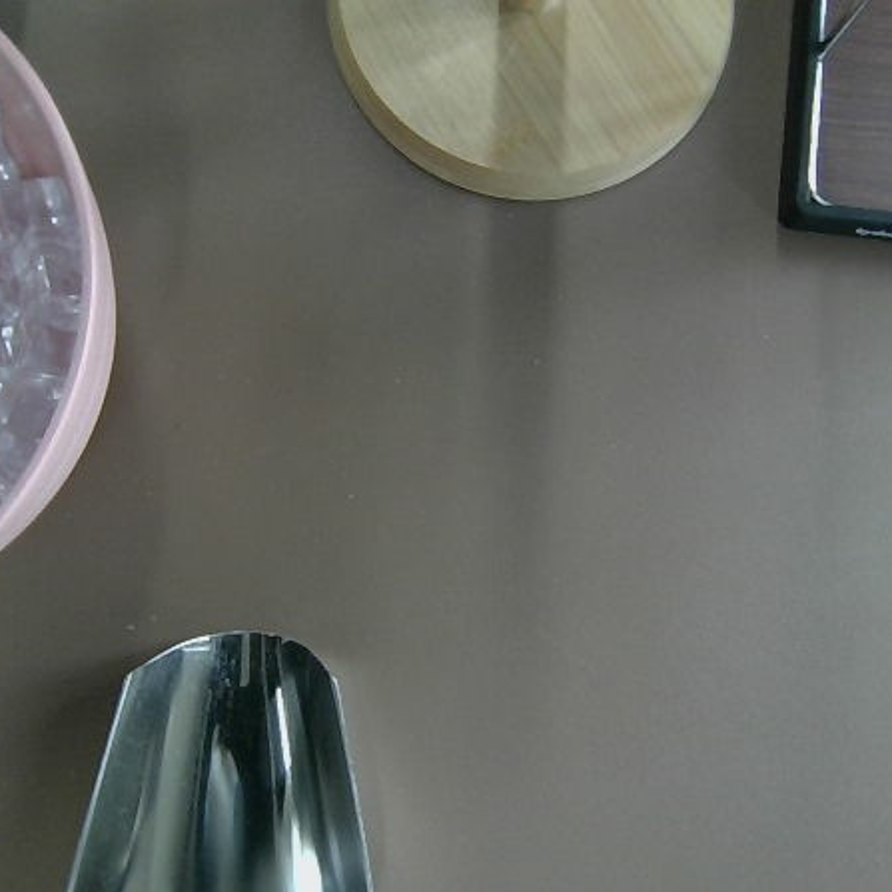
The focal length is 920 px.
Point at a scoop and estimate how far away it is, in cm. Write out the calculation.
Pixel: (220, 849)
Edge pixels: (94, 795), (356, 795)
Apparent span = 356 - 94 = 262 px
Actual span: about 8.3 cm
Distance from the camera = focal length * actual span / apparent span = 920 * 8.3 / 262 = 29.1 cm
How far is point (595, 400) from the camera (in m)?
0.335
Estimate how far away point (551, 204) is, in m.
0.341
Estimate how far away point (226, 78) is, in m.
0.341
